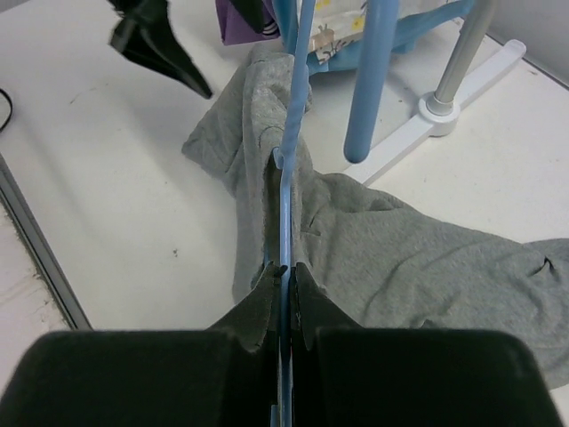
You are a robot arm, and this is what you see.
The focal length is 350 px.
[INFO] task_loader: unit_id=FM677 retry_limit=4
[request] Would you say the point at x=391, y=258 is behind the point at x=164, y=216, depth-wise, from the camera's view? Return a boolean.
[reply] false
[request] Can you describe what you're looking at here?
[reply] A crumpled grey cloth lies on a pale surface beneath a blue pole, with a white stand base, some colourful fabric and a dark, blurry object near the top, and black gripper fingers at the bottom.
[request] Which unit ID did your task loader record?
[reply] FM677
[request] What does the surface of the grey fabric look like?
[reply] It is a plain, soft-looking grey with creases and folds.
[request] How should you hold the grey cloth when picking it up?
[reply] Pinch a fold gently and lift
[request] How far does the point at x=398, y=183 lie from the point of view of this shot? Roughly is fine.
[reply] 441 mm
